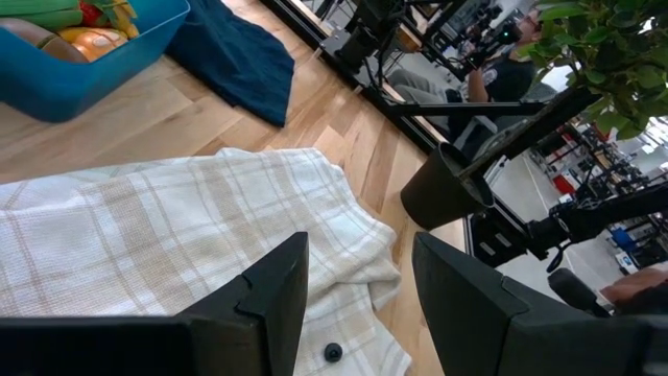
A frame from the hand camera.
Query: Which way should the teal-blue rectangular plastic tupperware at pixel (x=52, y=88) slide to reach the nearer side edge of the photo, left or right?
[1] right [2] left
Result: [2]
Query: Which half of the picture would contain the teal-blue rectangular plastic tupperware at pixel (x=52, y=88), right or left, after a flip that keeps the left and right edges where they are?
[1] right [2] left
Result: [2]
